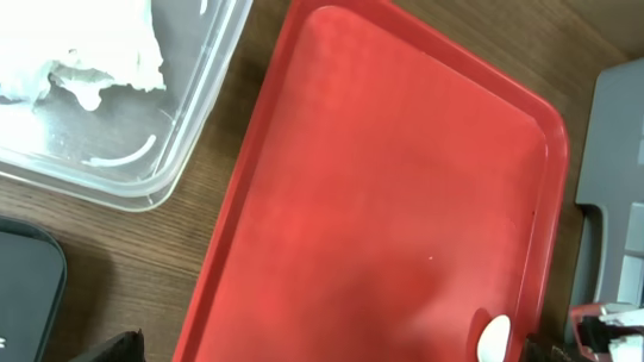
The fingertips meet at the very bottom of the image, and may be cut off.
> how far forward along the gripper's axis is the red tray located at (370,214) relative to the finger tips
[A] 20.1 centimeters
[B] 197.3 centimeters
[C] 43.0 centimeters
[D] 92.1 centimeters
[A]
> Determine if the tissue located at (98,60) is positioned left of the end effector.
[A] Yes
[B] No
[A]
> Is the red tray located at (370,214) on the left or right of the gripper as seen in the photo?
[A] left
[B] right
[B]
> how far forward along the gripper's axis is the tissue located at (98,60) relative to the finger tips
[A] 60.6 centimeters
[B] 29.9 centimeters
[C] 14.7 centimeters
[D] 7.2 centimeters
[C]
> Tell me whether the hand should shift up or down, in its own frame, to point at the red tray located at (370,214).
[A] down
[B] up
[A]
